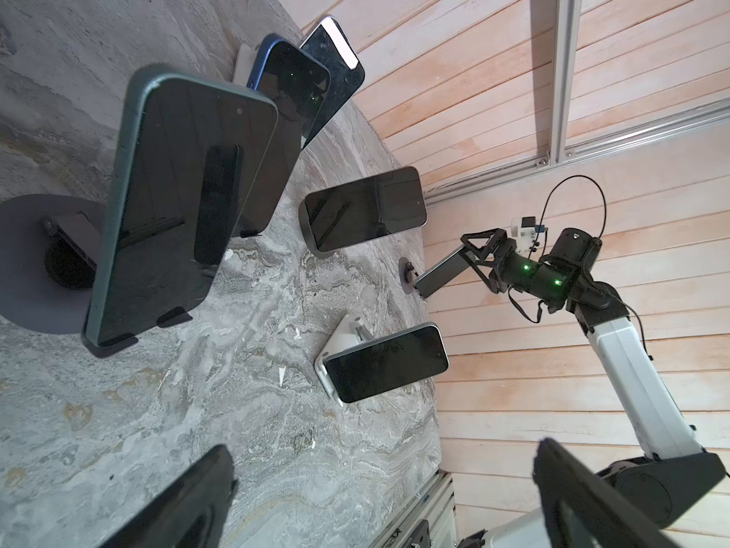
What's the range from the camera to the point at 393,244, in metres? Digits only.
0.680
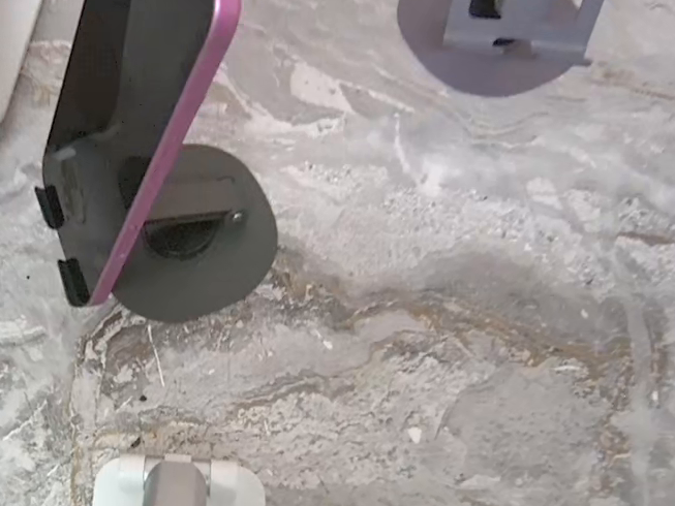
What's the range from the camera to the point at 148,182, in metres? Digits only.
0.210
